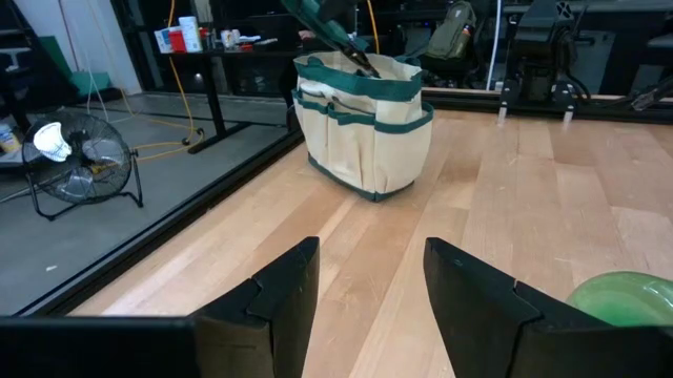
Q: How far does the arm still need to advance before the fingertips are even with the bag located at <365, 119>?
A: Roughly 10.1 inches.
